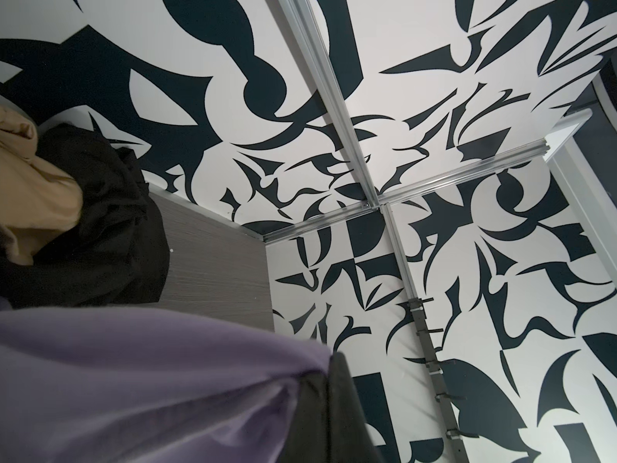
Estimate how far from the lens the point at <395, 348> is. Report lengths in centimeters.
Approximately 77.5 cm.
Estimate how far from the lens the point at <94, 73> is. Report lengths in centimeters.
Approximately 35.0 cm.
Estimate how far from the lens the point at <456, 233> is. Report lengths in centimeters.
Approximately 78.4 cm.
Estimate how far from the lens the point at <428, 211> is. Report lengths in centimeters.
Approximately 83.1 cm.
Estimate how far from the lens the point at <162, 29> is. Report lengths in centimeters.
Approximately 31.9 cm.
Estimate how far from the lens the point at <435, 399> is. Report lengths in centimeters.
Approximately 71.0 cm.
